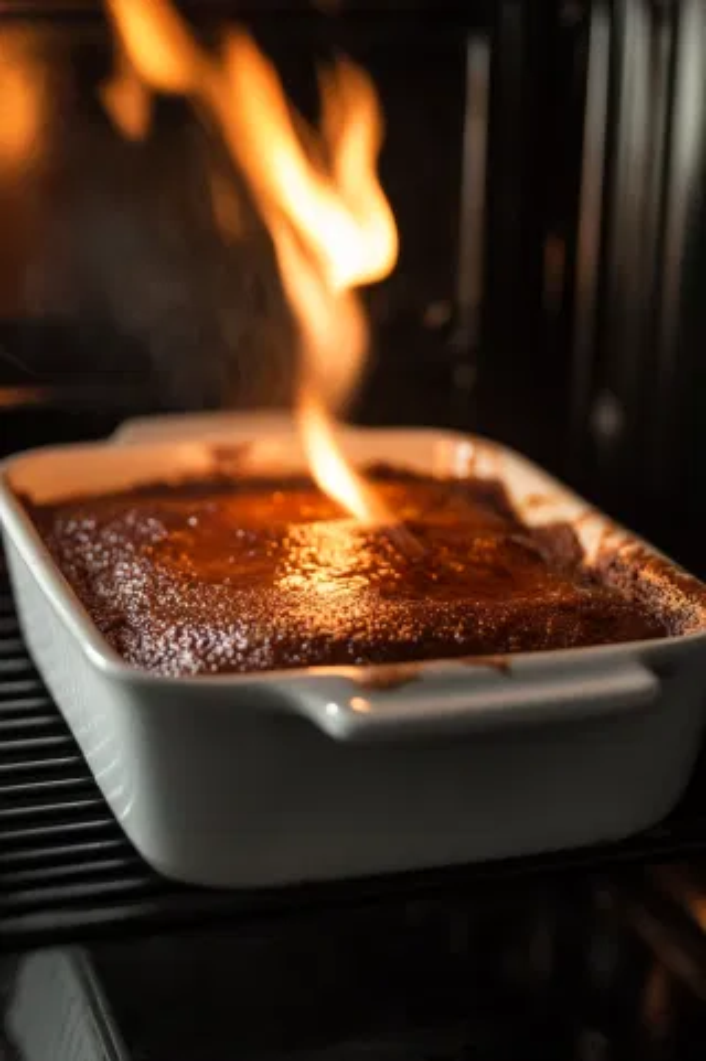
> distance from camera to the baked dessert at (329, 574) in mm?
782
> depth from camera for the spot at (407, 27)
Report lengths in mm.
930
> How far off is the dish handle at (468, 702) from the spot at (115, 111) in mm?
328
> If you stretched a string from the spot at (632, 576) straight to the baked dessert at (329, 574), how long would it be in mm?
99
> Is the dish handle at (468, 702) in front of the spot at (632, 576), as seen from the camera?
yes
> Which is at a greater distance from the camera, the spot at (115, 111) or the spot at (621, 850)?
spot at (115, 111)
